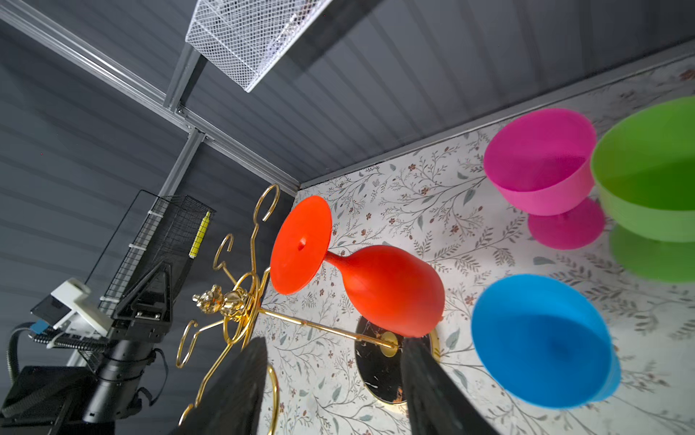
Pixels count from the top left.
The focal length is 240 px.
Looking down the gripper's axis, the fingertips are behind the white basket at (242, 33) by 34 centimetres.
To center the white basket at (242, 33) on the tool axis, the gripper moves 12 centimetres to the left and 14 centimetres up.
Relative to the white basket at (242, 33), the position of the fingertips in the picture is lower.
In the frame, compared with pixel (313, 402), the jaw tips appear higher.
